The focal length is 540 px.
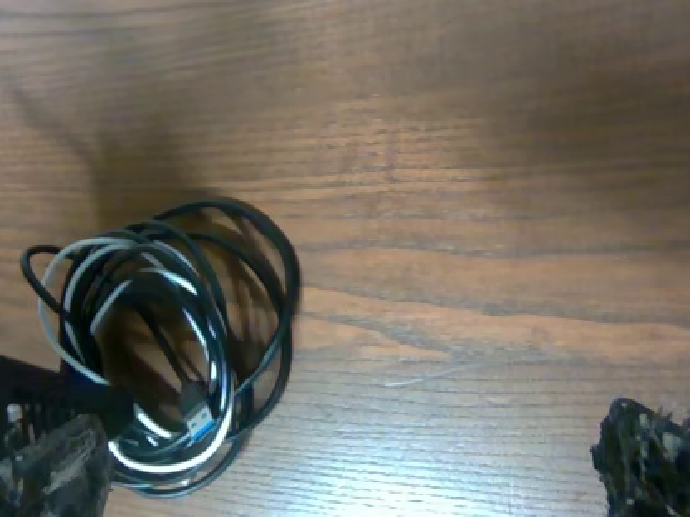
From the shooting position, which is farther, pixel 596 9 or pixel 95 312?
pixel 95 312

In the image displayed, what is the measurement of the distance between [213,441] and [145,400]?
6.8 cm

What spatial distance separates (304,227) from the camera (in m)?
0.277

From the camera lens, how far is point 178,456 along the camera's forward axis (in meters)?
0.258

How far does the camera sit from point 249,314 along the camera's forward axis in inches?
11.06

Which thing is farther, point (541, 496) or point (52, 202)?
point (52, 202)

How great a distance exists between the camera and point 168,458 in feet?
0.850

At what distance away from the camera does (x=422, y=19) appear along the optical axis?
0.271m

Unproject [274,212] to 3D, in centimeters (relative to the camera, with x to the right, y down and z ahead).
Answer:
(-3.7, -2.4, 28.3)

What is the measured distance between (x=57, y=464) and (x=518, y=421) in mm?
201

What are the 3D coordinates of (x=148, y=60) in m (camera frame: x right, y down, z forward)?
(-0.118, -0.119, 0.322)

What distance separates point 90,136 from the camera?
0.330 metres

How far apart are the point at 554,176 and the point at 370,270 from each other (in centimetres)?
9.4

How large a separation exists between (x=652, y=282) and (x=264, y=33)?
0.231m

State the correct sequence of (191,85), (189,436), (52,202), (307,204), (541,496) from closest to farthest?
(541,496) < (189,436) < (307,204) < (191,85) < (52,202)

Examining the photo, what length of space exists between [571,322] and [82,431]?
0.203m

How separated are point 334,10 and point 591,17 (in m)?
0.127

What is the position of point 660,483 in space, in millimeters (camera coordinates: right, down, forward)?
(44, 31, 75)

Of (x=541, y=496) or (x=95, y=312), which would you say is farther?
(x=95, y=312)

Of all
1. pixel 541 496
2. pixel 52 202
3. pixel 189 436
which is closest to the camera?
pixel 541 496

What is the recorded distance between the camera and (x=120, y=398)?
0.804ft

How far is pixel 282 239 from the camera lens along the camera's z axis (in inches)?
11.01

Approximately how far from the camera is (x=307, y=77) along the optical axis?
11.30 inches
